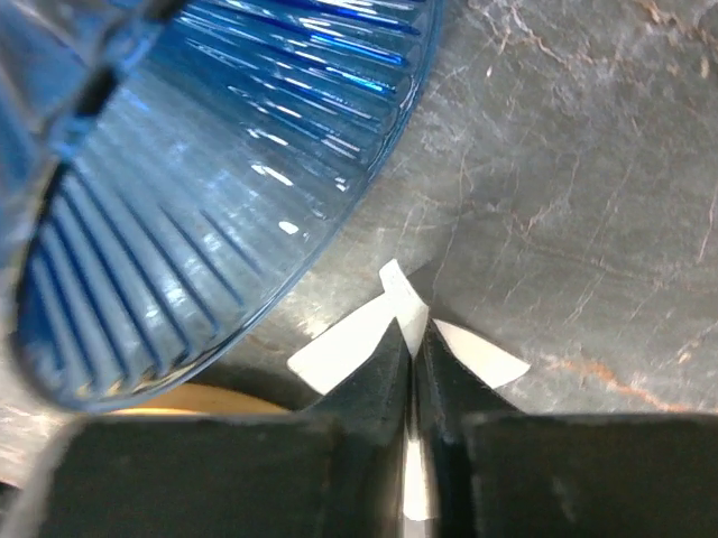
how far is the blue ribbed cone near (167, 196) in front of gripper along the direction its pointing 0.022 metres
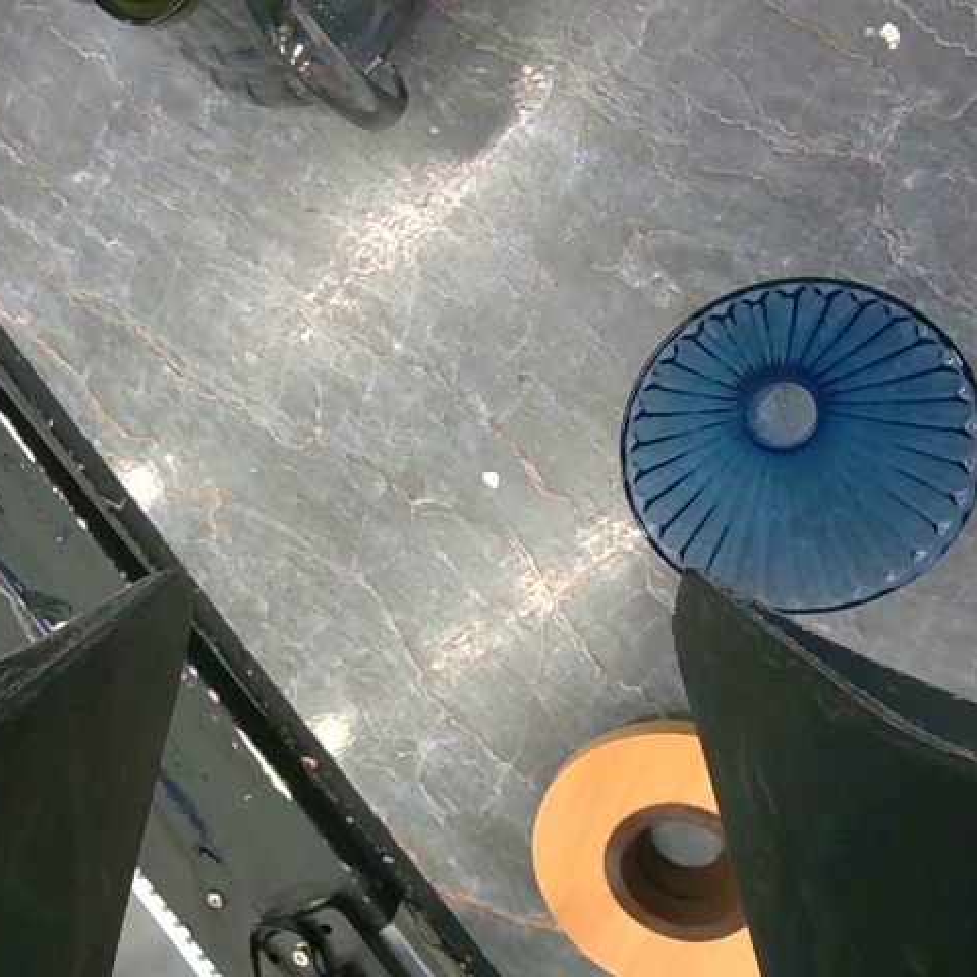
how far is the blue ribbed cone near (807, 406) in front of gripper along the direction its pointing 0.138 metres
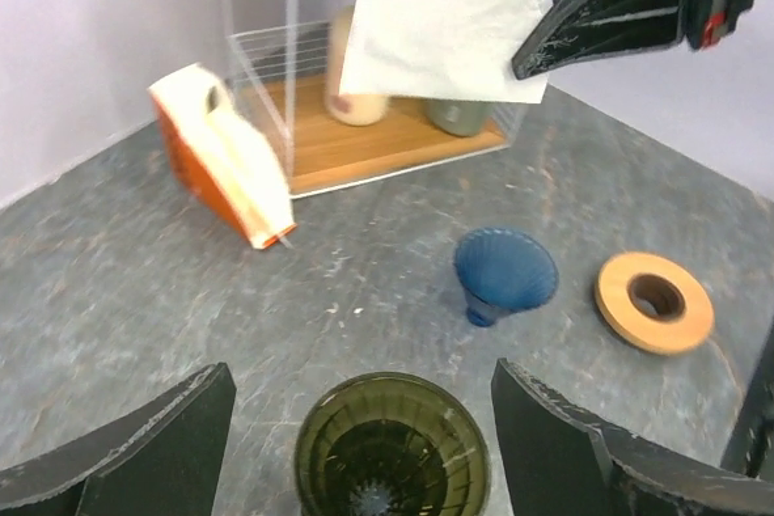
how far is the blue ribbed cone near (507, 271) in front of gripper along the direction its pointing 0.284 metres
